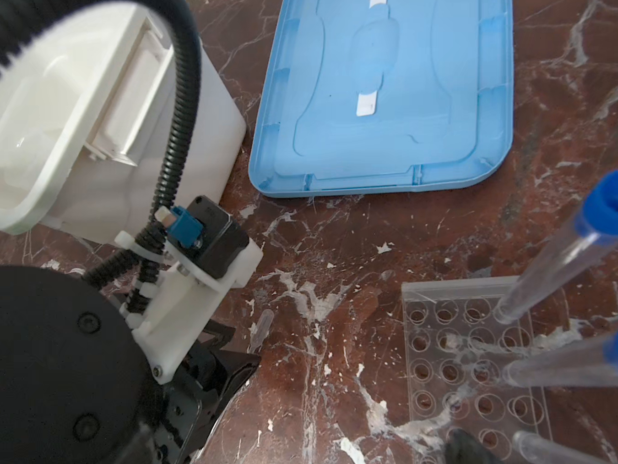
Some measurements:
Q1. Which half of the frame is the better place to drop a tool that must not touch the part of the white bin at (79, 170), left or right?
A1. right

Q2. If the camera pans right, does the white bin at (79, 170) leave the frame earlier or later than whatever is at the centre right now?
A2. earlier

